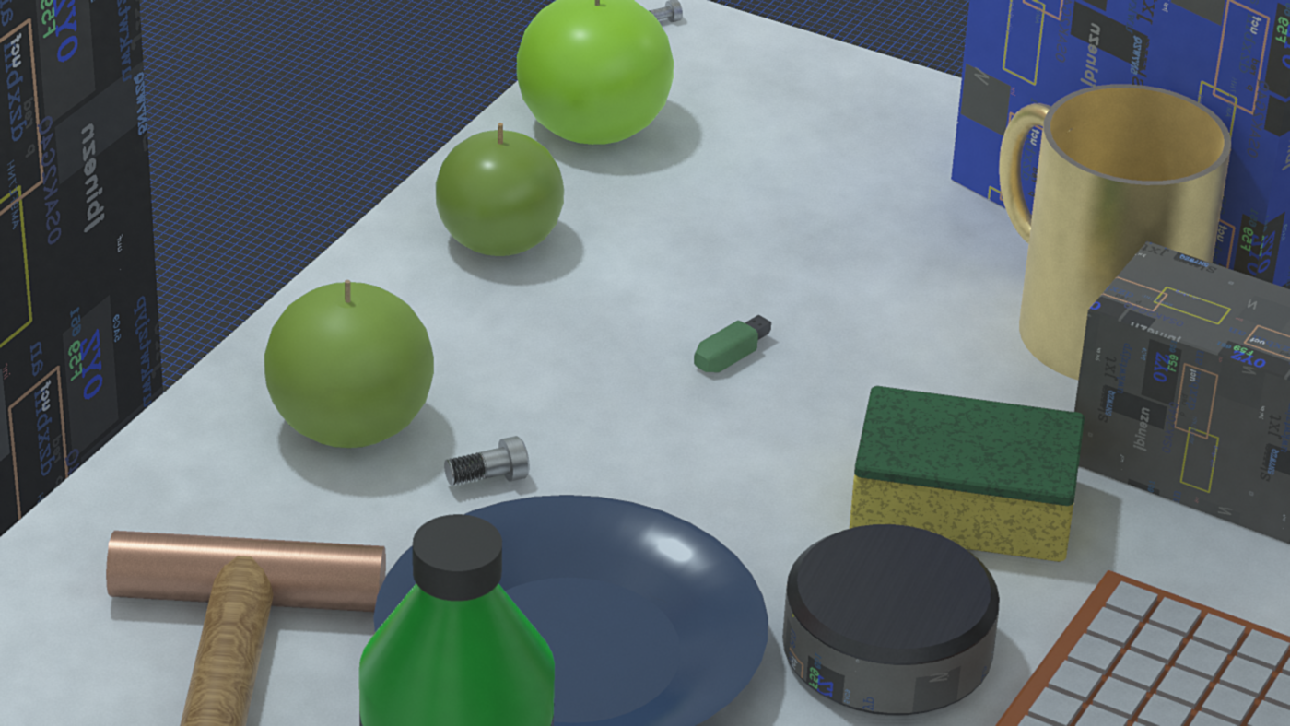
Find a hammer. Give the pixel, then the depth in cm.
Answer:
[239, 599], 135.6 cm

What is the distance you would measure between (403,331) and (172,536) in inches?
5.42

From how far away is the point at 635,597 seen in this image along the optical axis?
139.9 cm

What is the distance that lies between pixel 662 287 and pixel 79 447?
25.51 inches

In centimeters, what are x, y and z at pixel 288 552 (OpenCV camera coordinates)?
(-14.3, 7.6, 137.9)

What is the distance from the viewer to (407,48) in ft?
11.44

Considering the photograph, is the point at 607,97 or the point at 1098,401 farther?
the point at 607,97

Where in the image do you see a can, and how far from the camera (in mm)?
[890, 619], 1346 mm

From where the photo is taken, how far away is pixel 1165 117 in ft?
5.04

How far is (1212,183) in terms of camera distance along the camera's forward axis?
148.6cm

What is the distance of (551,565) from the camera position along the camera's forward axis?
1409 millimetres

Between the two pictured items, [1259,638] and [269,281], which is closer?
[1259,638]

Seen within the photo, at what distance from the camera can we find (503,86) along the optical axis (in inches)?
135.19

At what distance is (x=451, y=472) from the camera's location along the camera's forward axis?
144.7 centimetres

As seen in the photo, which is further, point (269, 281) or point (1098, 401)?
point (269, 281)

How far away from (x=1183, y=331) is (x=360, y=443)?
35.0 centimetres

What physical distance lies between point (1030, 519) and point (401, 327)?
0.906 feet

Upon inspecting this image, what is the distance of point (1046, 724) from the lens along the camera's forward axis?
4.351 ft

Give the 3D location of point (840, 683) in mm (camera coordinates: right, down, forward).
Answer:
(77, 126, 1345)
